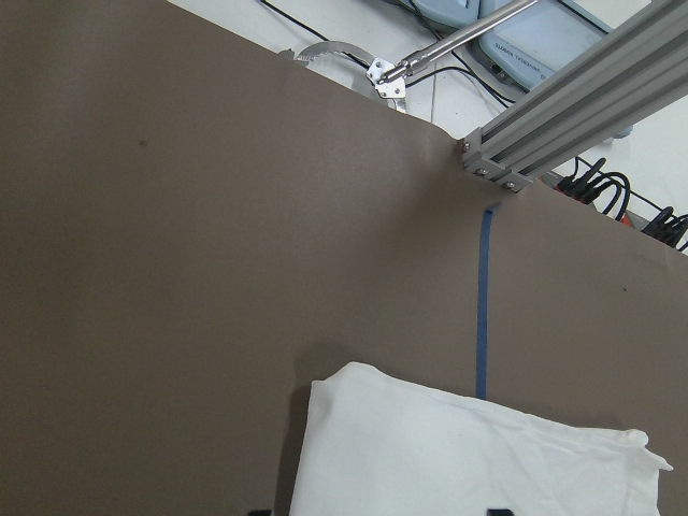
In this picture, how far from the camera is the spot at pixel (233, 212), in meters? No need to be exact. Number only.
0.32
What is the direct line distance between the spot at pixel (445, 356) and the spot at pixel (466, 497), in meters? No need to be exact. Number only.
0.10
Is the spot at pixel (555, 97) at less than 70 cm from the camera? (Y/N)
Y
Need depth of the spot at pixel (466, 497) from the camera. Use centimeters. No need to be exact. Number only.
34
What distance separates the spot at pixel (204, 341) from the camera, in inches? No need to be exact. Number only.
11
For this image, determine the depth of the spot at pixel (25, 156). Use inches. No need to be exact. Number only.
11
